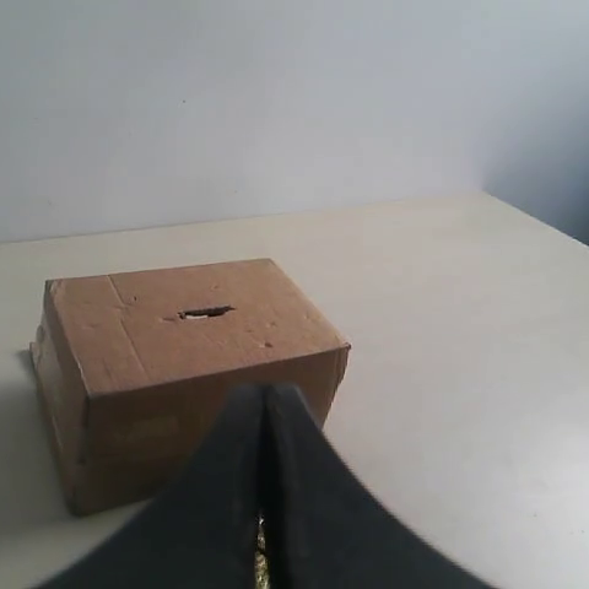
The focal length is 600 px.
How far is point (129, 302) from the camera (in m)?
0.44
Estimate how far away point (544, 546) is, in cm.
44.3
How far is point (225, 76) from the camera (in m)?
0.72
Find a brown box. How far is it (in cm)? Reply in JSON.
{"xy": [140, 352], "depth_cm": 39.3}
